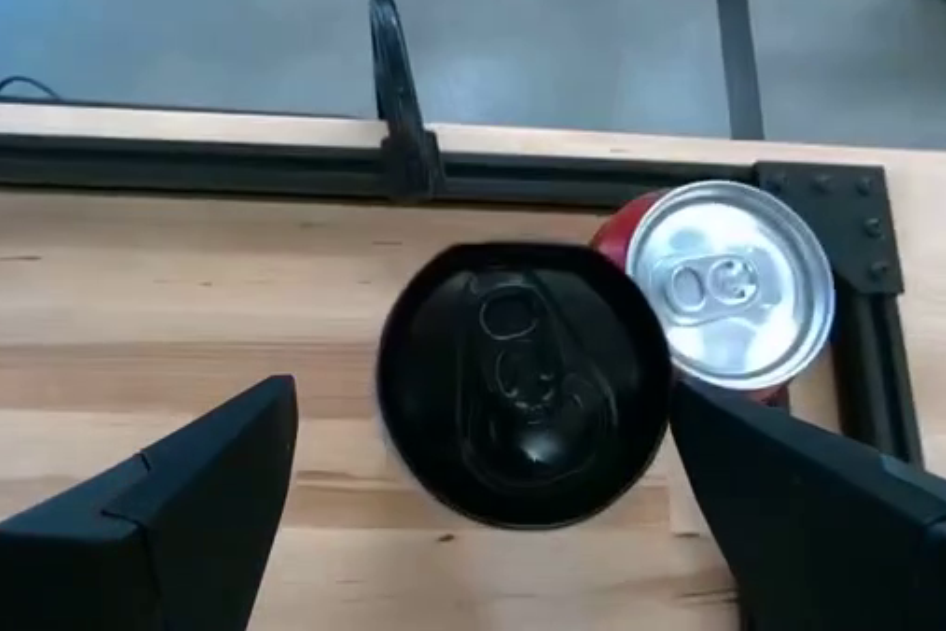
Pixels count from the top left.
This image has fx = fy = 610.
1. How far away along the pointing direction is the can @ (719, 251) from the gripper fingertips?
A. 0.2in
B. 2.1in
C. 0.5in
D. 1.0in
B. 2.1in
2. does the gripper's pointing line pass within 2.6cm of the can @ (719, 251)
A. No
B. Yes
A. No
